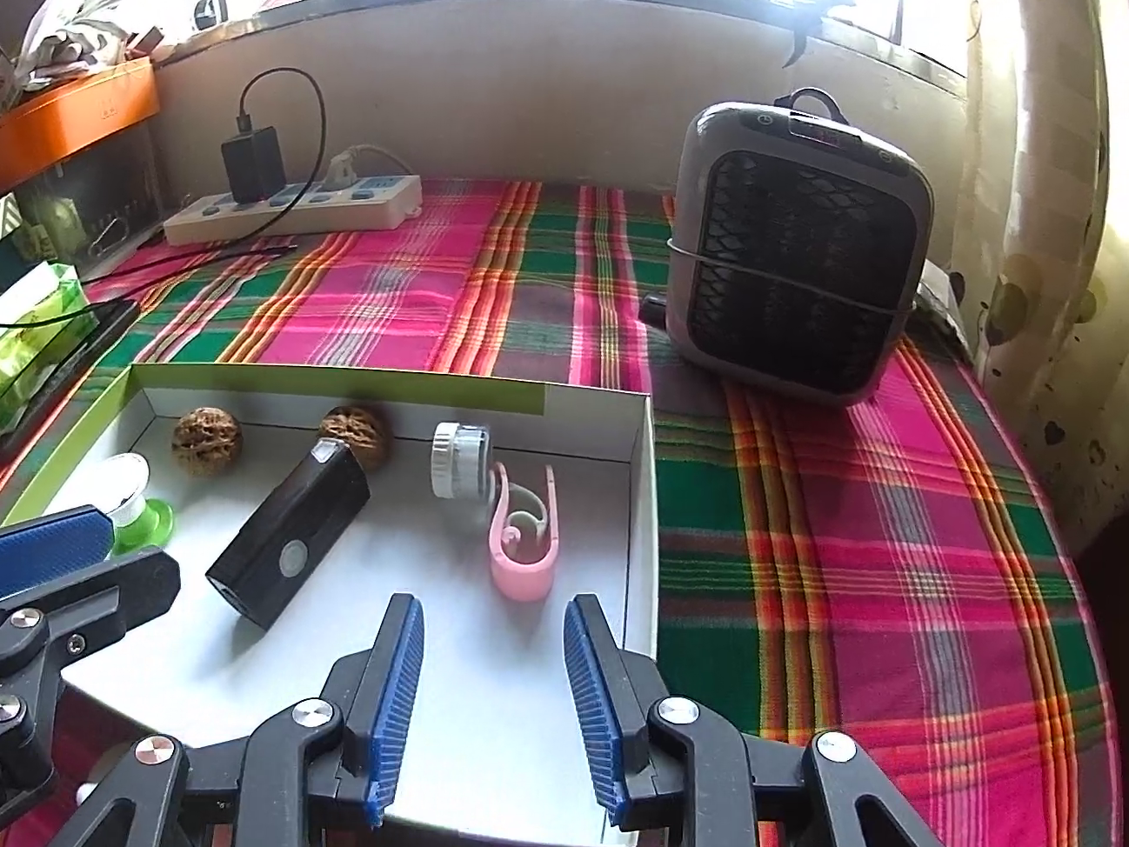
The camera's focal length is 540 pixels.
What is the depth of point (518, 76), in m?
0.391
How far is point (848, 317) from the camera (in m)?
0.186
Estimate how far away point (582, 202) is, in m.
0.420
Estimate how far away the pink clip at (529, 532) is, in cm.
16.7
